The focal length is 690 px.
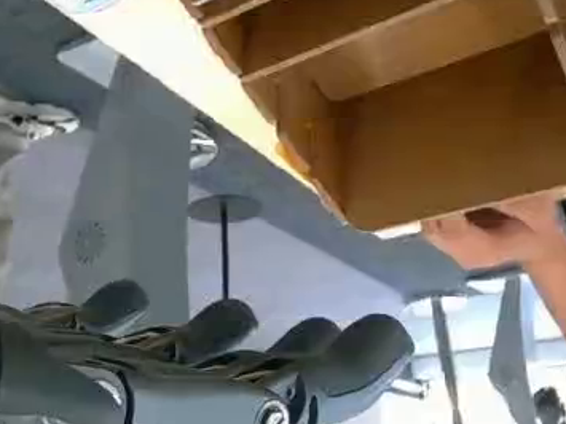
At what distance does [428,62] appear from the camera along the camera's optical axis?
11.21 inches

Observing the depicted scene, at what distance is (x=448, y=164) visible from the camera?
272mm

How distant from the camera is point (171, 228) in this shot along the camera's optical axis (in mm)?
1496

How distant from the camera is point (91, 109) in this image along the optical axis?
75.09 inches

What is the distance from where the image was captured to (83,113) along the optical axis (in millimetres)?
1925

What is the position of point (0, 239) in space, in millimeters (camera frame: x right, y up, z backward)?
(-645, -64, -1516)

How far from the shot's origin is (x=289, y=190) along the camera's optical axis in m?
2.539

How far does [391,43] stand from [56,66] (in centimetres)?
157.4

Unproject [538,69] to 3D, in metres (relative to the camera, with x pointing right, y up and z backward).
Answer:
(0.094, 0.054, -0.267)

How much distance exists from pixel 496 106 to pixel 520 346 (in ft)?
11.881

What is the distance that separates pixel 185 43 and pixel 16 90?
5.095 ft

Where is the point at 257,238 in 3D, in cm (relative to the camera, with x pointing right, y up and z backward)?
(-12.1, -11.1, -302.0)

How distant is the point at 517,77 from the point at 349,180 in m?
0.075

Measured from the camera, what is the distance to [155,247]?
1.437m

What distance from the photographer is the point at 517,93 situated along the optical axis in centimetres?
26.7

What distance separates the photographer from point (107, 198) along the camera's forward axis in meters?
1.408
